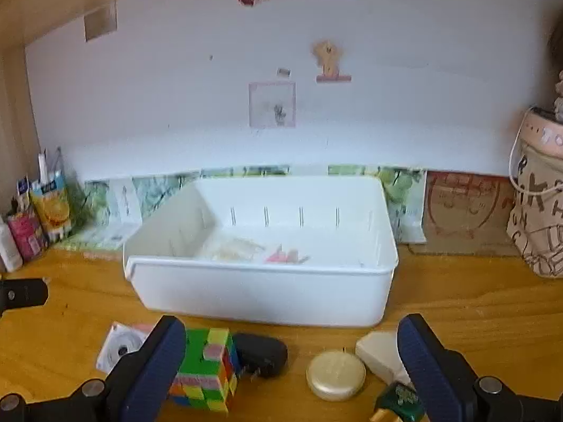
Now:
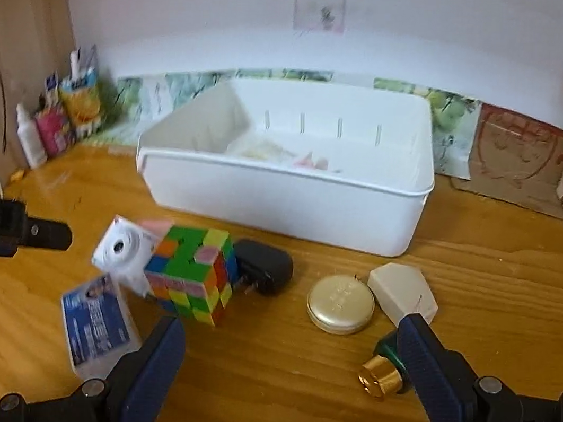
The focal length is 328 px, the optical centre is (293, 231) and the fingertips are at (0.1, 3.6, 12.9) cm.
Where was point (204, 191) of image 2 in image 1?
[192, 293]
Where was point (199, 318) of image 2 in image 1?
[213, 408]
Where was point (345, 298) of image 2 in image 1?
[339, 369]
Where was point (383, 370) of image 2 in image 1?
[387, 420]
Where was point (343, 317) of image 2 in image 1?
[341, 385]
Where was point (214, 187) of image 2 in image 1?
[201, 289]
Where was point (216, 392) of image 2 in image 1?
out of view
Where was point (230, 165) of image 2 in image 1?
[214, 268]
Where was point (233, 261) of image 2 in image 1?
[234, 354]
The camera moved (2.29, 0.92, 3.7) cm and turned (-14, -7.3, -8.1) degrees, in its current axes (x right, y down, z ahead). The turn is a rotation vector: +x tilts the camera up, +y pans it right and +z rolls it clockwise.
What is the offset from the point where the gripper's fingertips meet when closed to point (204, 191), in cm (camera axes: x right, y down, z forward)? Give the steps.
Match in image 1: (192, 293)
Lens distortion: small
Without the rotation = (192, 293) rotated by (14, 7.3, 8.1) degrees = (235, 200)
Parallax in x = 235 − 204 = 31 px
Pixels from centre = 235 − 293 = -58 px
Depth = (focal length × move right − pixels from centre × move ahead) / parallax = (328 × 2.29 − (-58) × 3.7) / 31 = (751.12 − (-214.6)) / 31 = 965.72 / 31 = 31.2 cm
Right of the camera ≈ -8.7 cm
Down from the camera ≈ -4.0 cm
Offset = (right, down, depth) − fingertips = (-8.7, -4.0, 31.2) − (0.1, 3.6, 12.9) = (-8.8, -7.6, 18.3) cm
Would closing now pinch that exact spot? no
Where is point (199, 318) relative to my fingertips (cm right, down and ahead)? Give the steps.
Match in image 1: (213, 408)
Lens distortion: too large to triangulate
Estimated depth ≈ 24.9 cm
Right of the camera ≈ -7.5 cm
Down from the camera ≈ 7.0 cm
Offset = (right, down, depth) − fingertips = (-7.5, 7.0, 24.9) − (0.1, 3.6, 12.9) = (-7.6, 3.4, 12.0) cm
Would closing now pinch that exact spot? no
